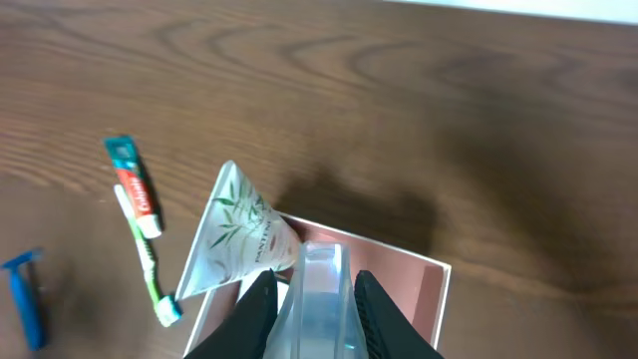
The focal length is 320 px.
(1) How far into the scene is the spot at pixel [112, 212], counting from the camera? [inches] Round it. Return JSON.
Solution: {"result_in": 16}
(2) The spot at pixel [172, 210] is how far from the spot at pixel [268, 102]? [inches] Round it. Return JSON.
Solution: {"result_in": 7}
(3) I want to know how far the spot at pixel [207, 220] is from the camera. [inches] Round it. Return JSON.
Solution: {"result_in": 7}
